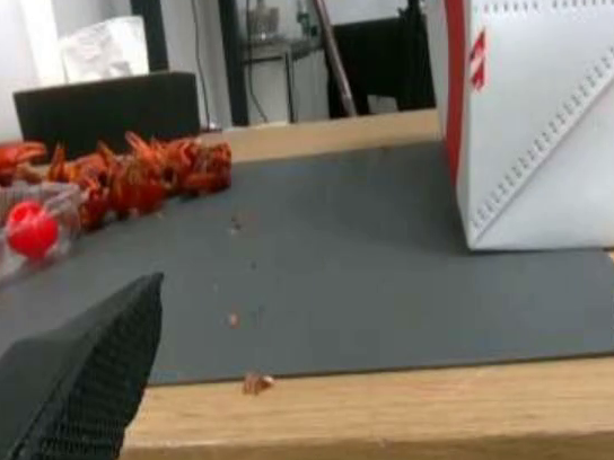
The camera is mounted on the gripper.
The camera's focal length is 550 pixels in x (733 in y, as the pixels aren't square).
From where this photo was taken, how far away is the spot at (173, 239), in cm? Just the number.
39.0
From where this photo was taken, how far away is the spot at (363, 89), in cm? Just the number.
274.6
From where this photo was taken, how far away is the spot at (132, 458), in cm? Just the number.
18.1
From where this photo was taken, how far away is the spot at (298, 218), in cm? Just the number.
38.8
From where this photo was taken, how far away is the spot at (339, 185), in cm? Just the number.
45.6
